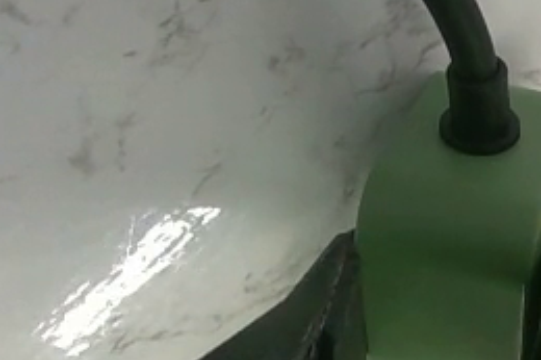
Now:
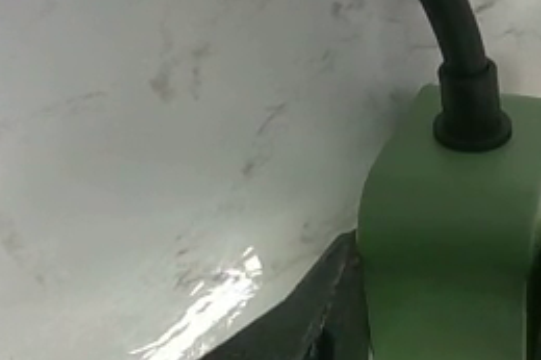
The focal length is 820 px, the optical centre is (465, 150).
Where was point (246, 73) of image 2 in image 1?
[176, 138]
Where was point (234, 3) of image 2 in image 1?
[159, 69]
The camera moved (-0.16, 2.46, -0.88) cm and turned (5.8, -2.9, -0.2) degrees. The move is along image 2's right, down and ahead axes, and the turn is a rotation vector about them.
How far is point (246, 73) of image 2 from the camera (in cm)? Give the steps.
Match in image 1: (176, 138)
Lens distortion: small
With the camera's turn undone = (176, 138) rotated by (-5.8, 2.9, 0.2) degrees = (221, 220)
Shift in y = 220 - 73 = 147 px
Pixels from centre = 220 - 150 = 70 px
Depth = (focal length * move down - pixels from centre * move ahead) / shift = (820 * 2.46 - 70 * (-0.88)) / 147 = (2017.2 - (-61.6)) / 147 = 2078.8 / 147 = 14.1 cm
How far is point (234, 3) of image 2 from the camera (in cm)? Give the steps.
Match in image 1: (159, 69)
Lens distortion: small
With the camera's turn undone = (159, 69) rotated by (-5.8, 2.9, 0.2) degrees = (207, 152)
Shift in y = 152 - 3 = 149 px
Pixels from centre = 152 - 150 = 2 px
Depth = (focal length * move down - pixels from centre * move ahead) / shift = (820 * 2.46 - 2 * (-0.88)) / 149 = (2017.2 - (-1.76)) / 149 = 2018.96 / 149 = 13.6 cm
